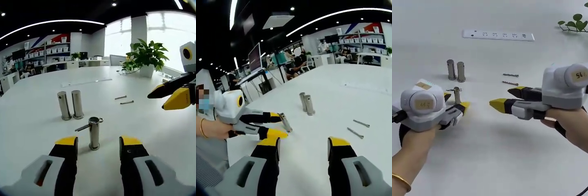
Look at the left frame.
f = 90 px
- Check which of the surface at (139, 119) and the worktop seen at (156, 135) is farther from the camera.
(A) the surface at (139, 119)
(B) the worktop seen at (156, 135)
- (A)
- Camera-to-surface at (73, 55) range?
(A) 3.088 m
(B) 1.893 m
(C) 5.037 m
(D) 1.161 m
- (A)
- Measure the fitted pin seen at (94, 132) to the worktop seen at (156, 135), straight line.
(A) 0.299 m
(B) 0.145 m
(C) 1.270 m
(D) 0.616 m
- (B)
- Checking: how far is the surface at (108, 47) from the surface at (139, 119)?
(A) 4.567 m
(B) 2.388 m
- (A)
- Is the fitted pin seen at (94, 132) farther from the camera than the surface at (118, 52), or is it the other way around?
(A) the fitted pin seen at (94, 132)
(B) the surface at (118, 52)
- (B)
